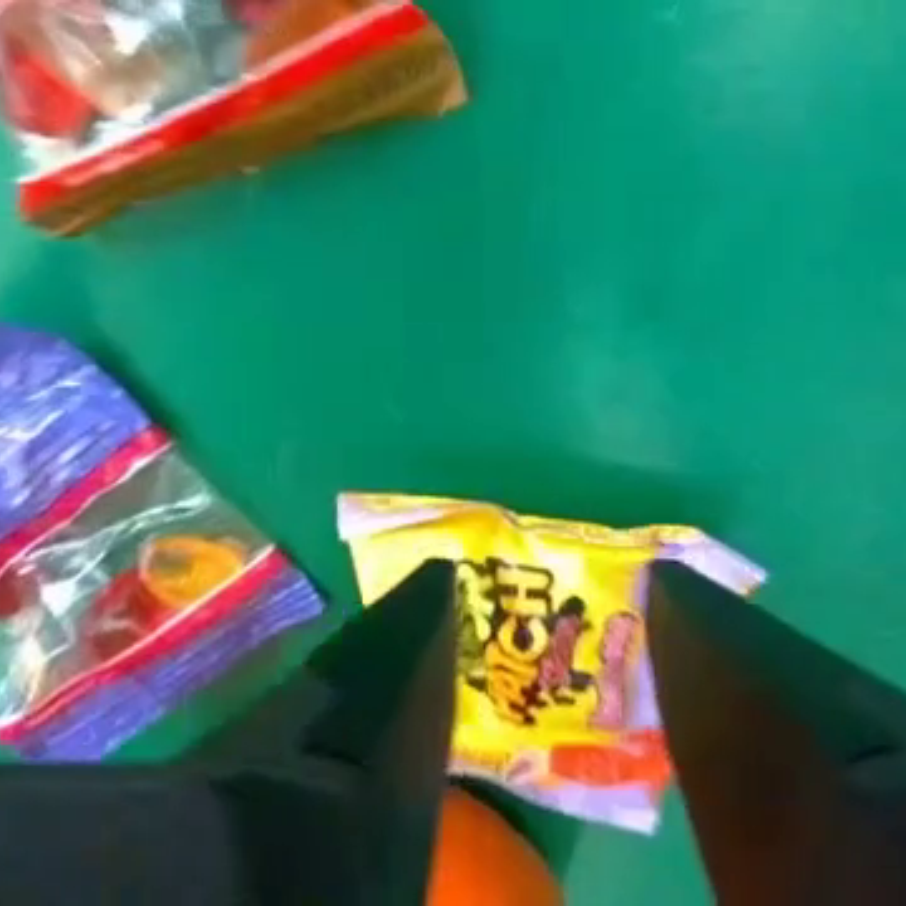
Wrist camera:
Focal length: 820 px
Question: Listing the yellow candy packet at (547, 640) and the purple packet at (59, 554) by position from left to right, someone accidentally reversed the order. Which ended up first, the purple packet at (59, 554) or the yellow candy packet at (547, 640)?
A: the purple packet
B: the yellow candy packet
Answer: B

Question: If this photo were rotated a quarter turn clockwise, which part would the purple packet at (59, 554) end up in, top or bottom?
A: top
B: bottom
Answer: A

